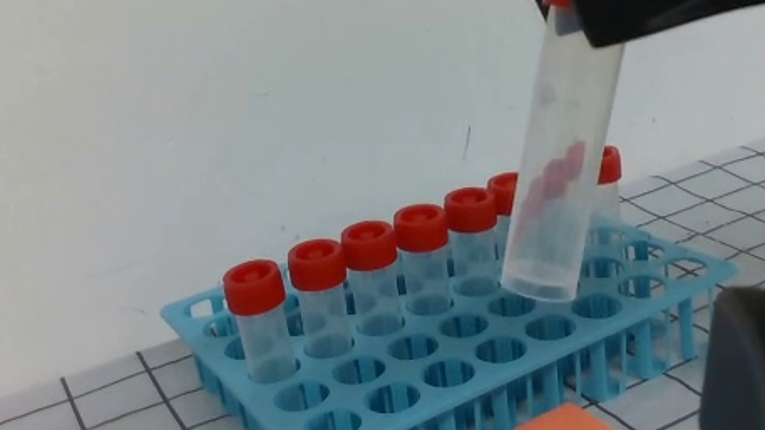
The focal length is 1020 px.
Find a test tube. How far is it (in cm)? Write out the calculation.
Location: (255, 295)
Edges: (245, 262), (281, 379)
Apparent span = √((281 − 245)² + (379 − 262)²) = 122 px
True span ≈ 6.2 cm
Distance = focal length × true span / apparent span = 1020 × 6.2 / 122 = 51.8 cm
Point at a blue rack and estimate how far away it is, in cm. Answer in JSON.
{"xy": [437, 390], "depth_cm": 49.3}
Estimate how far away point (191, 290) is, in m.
0.70
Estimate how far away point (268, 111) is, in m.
0.70
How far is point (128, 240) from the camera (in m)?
0.67
